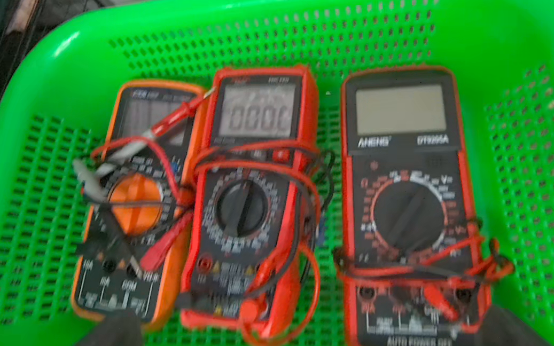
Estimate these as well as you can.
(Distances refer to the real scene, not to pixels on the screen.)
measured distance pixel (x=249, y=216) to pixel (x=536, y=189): 0.176m.
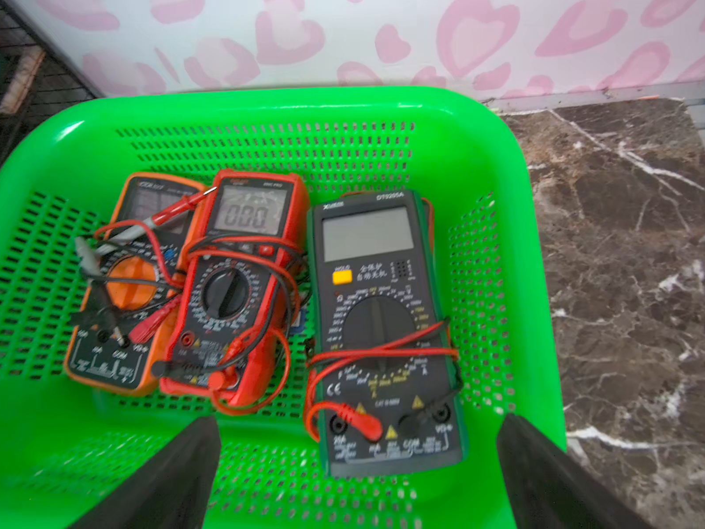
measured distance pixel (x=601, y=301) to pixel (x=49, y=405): 0.451m.
